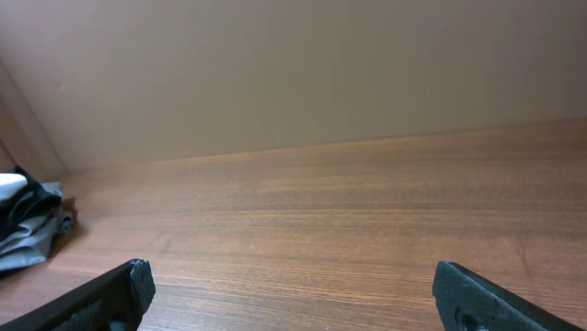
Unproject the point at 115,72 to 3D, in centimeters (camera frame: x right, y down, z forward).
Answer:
(-41.5, -21.7, 70.8)

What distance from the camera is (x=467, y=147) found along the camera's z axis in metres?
0.50

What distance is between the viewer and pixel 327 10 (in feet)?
1.70

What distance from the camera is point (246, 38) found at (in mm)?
581

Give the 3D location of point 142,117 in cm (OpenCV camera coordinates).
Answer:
(-37.6, -11.8, 75.6)

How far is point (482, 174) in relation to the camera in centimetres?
42.6

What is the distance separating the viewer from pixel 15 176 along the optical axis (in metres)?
0.56

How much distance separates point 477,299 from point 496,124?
1.854 ft

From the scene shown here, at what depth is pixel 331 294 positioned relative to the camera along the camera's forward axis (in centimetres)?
31.0

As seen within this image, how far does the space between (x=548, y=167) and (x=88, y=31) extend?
0.90m

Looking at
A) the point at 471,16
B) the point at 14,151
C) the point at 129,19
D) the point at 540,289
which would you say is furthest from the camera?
the point at 14,151

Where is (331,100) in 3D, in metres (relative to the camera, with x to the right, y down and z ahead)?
(0.075, -0.126, 0.598)

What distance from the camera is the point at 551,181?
0.38 metres

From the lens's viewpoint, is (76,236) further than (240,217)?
Yes

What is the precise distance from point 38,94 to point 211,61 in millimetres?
556

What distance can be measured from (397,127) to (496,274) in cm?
35.0

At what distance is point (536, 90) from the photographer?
19.32 inches

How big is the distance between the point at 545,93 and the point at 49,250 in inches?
33.84

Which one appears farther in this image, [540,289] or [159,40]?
[159,40]

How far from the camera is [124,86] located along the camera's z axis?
0.72 metres

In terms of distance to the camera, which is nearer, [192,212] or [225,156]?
[192,212]

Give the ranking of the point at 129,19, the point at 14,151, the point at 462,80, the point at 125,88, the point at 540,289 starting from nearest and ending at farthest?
the point at 540,289
the point at 462,80
the point at 129,19
the point at 125,88
the point at 14,151

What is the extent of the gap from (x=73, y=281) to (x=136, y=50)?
1.562 ft
